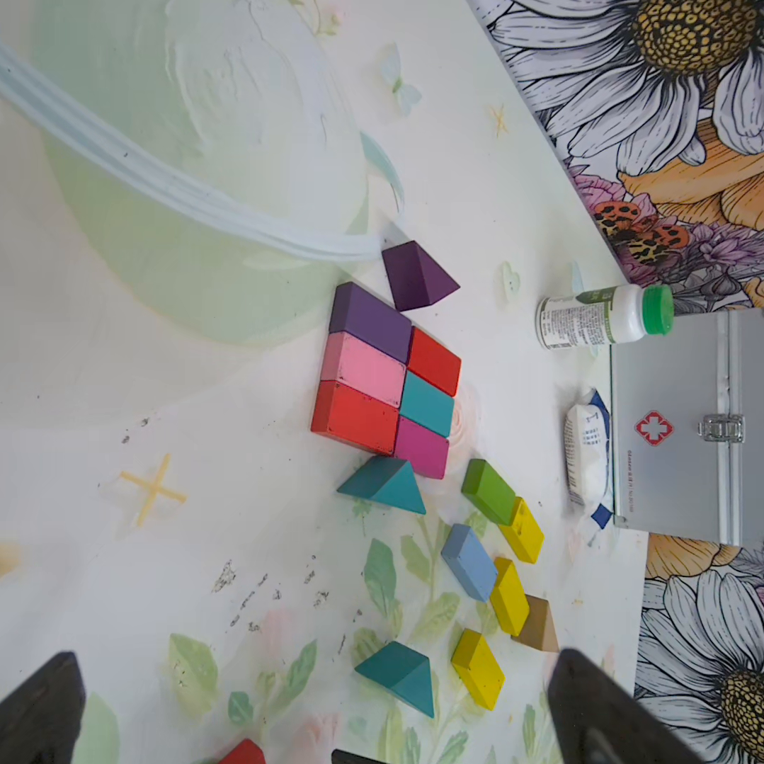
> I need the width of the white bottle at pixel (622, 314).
I'd put it at 0.048 m.
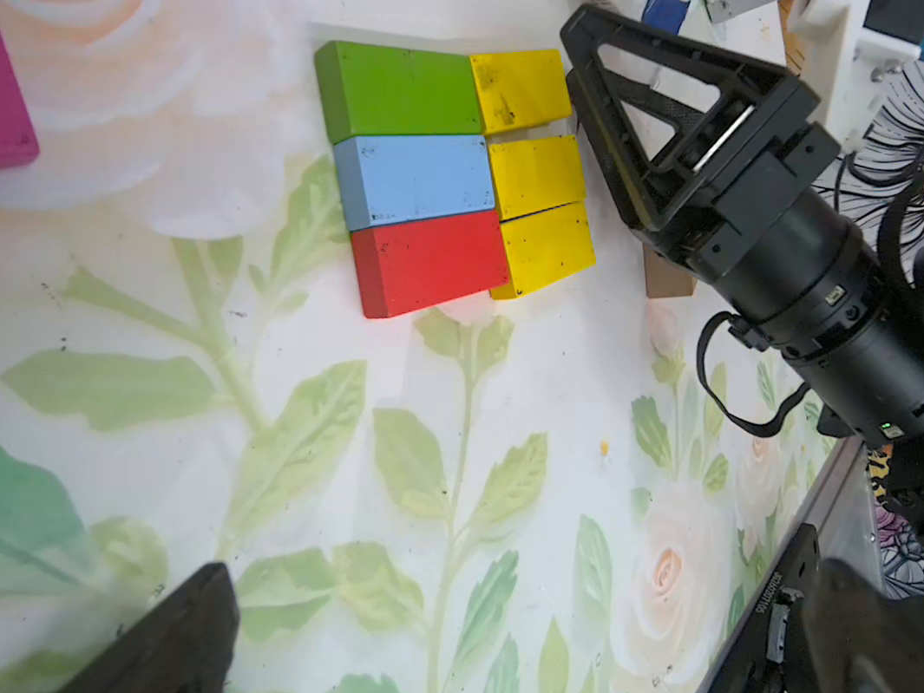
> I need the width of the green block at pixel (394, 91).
I'd put it at 0.029 m.
